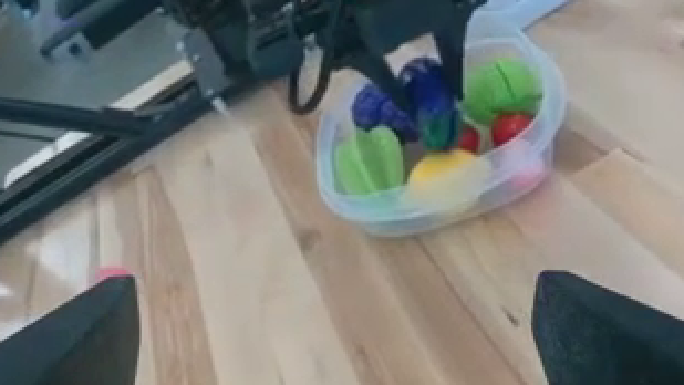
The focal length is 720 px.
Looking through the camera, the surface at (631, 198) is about 43.8 centimetres away.
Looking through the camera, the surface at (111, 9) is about 106.1 centimetres away.
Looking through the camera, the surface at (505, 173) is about 44.2 centimetres away.
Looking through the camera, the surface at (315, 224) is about 55.1 centimetres away.
